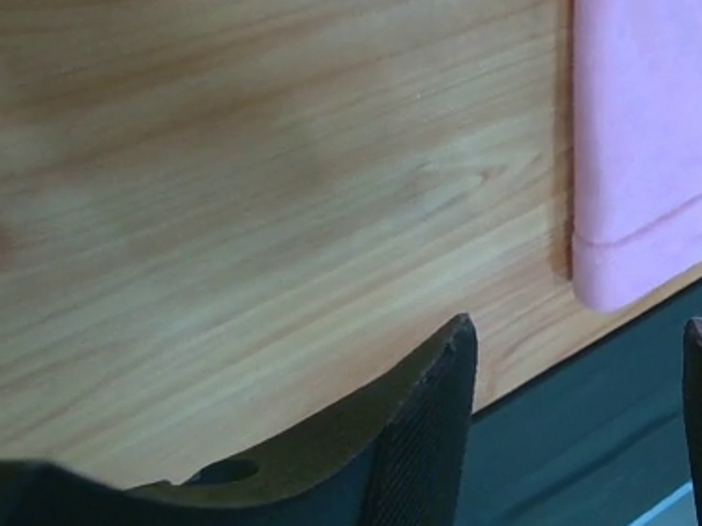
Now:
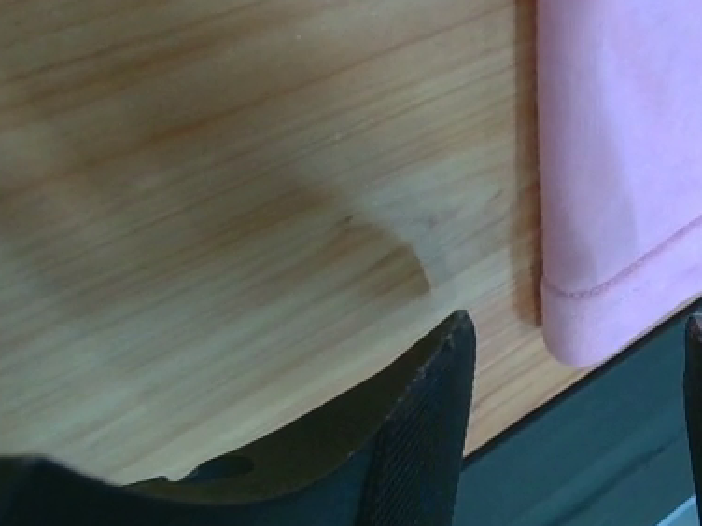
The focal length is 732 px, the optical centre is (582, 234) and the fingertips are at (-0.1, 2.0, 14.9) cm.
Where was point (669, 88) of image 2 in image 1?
[680, 75]
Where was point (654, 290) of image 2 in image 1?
[670, 249]
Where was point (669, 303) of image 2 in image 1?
[683, 262]
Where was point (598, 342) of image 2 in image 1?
[622, 289]
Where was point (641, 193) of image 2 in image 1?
[656, 164]
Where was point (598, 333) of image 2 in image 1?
[622, 280]
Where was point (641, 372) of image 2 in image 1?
[659, 334]
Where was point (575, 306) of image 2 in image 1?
[602, 255]
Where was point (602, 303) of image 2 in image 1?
[624, 254]
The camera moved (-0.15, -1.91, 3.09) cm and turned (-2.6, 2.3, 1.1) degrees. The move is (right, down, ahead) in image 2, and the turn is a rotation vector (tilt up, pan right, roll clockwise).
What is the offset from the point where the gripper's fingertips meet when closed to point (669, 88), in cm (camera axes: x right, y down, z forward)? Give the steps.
Match in image 1: (680, 75)
Lens distortion: small
Corrected for the turn = (680, 75) rotated by (2.6, -2.3, -1.1) degrees = (648, 39)
Parallax in y = 39 − 88 = -49 px
Pixels from centre = 39 − 234 = -195 px
Depth = (focal length × move down − pixels from centre × move ahead) / parallax = (732 × (-1.91) − (-195) × 3.09) / (-49) = (-1398.12 − (-602.55)) / (-49) = -795.57 / (-49) = 16.2 cm
Right of the camera = (x − centre x) × depth / focal length = (669 − 582) × 16.2 / 732 = 1.9 cm
Down from the camera = (y − centre y) × depth / focal length = (88 − 234) × 16.2 / 732 = -3.2 cm
From the fingertips = (right, down, depth) − fingertips = (1.9, -3.2, 16.2) − (-0.1, 2.0, 14.9) = (2.0, -5.2, 1.3) cm
Between the fingers? no
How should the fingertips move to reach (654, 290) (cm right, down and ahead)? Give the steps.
Match in image 1: (670, 249)
Lens distortion: small
Corrected for the turn = (670, 249) rotated by (2.6, -2.3, -1.1) degrees = (640, 214)
Parallax in y = 214 − 290 = -76 px
Pixels from centre = 214 − 234 = -20 px
Depth = (focal length × move down − pixels from centre × move ahead) / parallax = (732 × (-1.91) − (-20) × 3.09) / (-76) = (-1398.12 − (-61.8)) / (-76) = -1336.32 / (-76) = 17.6 cm
Right of the camera = (x − centre x) × depth / focal length = (654 − 582) × 17.6 / 732 = 1.7 cm
Down from the camera = (y − centre y) × depth / focal length = (290 − 234) × 17.6 / 732 = 1.3 cm
From the fingertips = (right, down, depth) − fingertips = (1.7, 1.3, 17.6) − (-0.1, 2.0, 14.9) = (1.8, -0.7, 2.7) cm
Between the fingers? no
